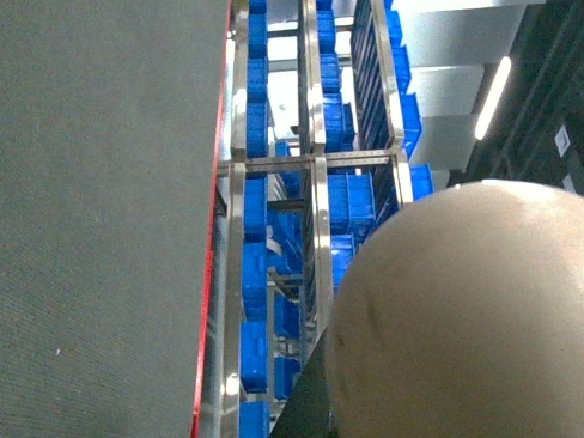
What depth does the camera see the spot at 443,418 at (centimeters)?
Approximately 7.0 cm
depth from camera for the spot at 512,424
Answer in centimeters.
Approximately 6.5 cm
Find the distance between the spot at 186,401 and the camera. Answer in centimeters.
Approximately 54.6 cm
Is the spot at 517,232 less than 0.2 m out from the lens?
Yes
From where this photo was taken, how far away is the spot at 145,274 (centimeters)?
Approximately 48.3 cm
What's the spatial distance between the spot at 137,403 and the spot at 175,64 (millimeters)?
Approximately 417 mm
